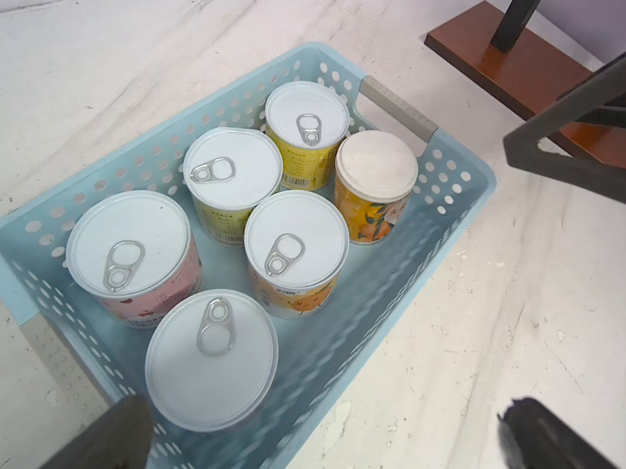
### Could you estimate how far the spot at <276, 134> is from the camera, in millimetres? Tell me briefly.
The spot at <276, 134> has a depth from the camera of 308 mm.

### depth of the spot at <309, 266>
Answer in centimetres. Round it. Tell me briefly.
The spot at <309, 266> appears at a camera distance of 26 cm.

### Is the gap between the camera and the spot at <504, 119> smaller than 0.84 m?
Yes

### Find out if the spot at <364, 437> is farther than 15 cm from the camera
Yes

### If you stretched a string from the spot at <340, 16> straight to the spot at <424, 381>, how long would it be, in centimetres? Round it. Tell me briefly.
Between the spot at <340, 16> and the spot at <424, 381>, the distance is 45 cm.

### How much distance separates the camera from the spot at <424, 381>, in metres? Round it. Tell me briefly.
Looking through the camera, the spot at <424, 381> is about 0.29 m away.

